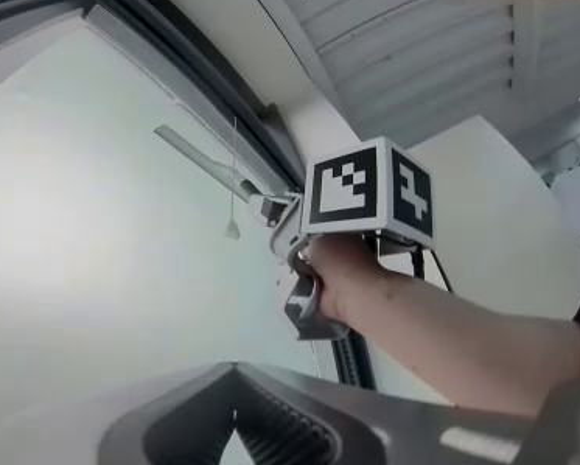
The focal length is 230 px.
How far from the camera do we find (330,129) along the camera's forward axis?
0.967 metres

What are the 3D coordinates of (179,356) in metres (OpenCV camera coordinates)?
(-0.110, 0.129, 0.203)

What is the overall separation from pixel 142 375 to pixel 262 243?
387 millimetres

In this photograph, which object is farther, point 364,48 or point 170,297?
point 364,48

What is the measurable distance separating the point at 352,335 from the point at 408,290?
0.452m

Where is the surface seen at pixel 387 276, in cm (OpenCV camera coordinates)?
(7.2, 3.1, 17.0)

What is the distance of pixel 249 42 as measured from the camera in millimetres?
949

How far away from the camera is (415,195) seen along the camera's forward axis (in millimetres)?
156

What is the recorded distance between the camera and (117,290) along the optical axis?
173 mm

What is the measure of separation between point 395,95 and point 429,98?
343 millimetres

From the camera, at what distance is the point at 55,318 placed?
112mm

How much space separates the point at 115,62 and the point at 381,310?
21.24 inches

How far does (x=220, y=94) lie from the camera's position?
18.12 inches

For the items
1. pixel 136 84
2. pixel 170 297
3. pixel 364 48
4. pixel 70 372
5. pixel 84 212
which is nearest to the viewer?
pixel 70 372

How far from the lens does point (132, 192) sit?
0.241 metres

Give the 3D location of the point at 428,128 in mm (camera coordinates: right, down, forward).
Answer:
(1260, -929, 1971)

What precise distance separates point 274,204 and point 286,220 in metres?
0.040

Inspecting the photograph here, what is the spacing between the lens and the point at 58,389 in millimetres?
90

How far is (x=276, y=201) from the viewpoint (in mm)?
225

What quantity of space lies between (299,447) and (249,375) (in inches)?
1.37

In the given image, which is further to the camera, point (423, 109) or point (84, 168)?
point (423, 109)

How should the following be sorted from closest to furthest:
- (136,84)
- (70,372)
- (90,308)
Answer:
(70,372) → (90,308) → (136,84)

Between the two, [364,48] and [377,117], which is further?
[377,117]
